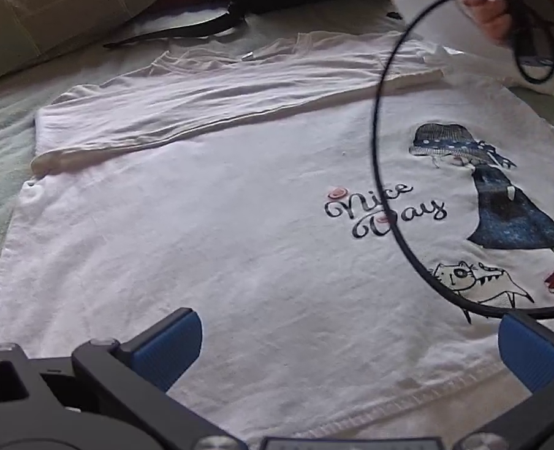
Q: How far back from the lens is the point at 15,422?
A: 64 mm.
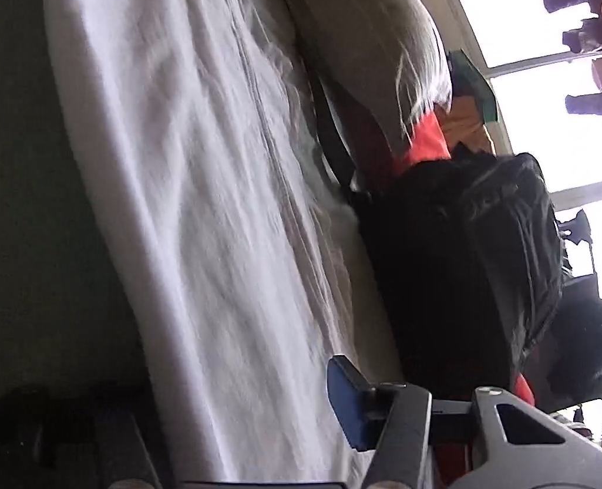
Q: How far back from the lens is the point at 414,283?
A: 486 mm.
